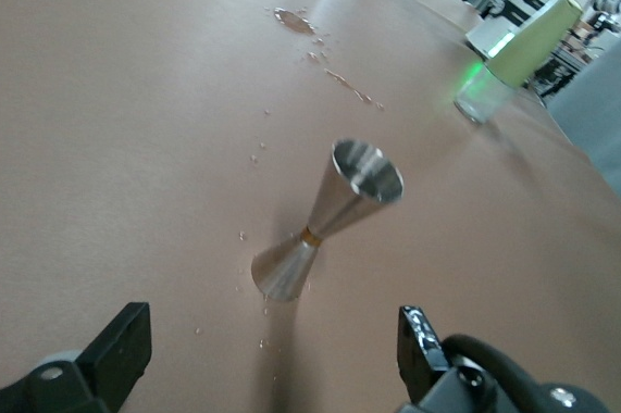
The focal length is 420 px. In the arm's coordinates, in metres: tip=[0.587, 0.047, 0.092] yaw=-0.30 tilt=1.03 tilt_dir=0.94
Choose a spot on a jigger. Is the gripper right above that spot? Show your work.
Jigger: pixel (324, 217)
Going straight down, the gripper lands at: (197, 409)
Offset right in the picture: about 0.035 m
Offset up in the picture: about 0.082 m
Picture right, in the arm's axes = (cos(yaw), sin(yaw)) = (cos(-0.30), sin(-0.30)) = (0.955, -0.296)
Picture up, in the arm's axes = (-sin(yaw), cos(yaw)) = (0.296, 0.955)
Move = offset right * picture right + offset up * picture up = 0.035 * (0.955, -0.296) + 0.082 * (0.296, 0.955) = (0.058, 0.068) m
Target = tip + move = (0.587, 0.047) + (0.058, 0.068) = (0.645, 0.115) m
Length of the move = sqrt(0.058^2 + 0.068^2) = 0.089 m
Lined up (within 0.02 m)? 0.089 >= 0.02, so no
